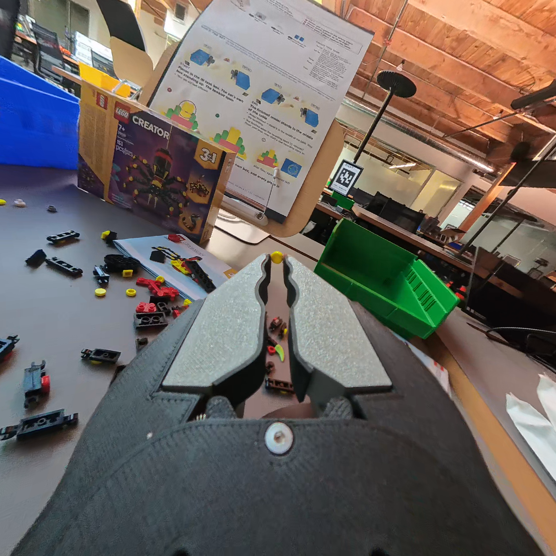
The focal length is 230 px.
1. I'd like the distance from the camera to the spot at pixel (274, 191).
about 0.404 meters
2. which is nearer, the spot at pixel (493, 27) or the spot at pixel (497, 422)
the spot at pixel (497, 422)
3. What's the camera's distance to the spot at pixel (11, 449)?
about 0.111 meters
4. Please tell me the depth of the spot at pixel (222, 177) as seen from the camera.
about 0.326 meters
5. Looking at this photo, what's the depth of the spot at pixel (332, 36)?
about 0.457 meters
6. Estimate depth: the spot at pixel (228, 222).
about 0.498 meters
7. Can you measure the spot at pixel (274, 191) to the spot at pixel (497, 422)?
about 0.425 meters
